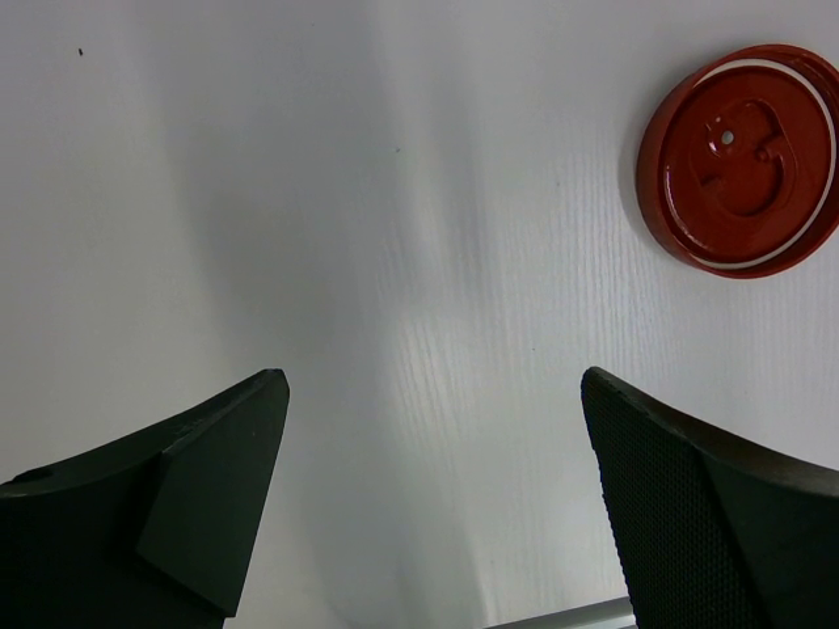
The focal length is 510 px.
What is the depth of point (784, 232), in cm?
28.3
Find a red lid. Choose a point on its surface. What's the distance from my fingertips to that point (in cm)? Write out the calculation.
Where the fingertips would meet: pixel (429, 381), depth: about 14.9 cm
Red lid: pixel (738, 189), depth: about 27.7 cm
Ahead = object depth - fingertip depth = 27.7 - 14.9 = 12.8 cm
Right of the fingertips: about 17.0 cm
Down from the fingertips: about -8.8 cm
Distance = sqrt(ahead^2 + right^2 + down^2) = sqrt(12.8^2 + 17.0^2 + (-8.8)^2) = 23.0 cm
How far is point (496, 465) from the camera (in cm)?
30.2
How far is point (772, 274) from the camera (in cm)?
28.6
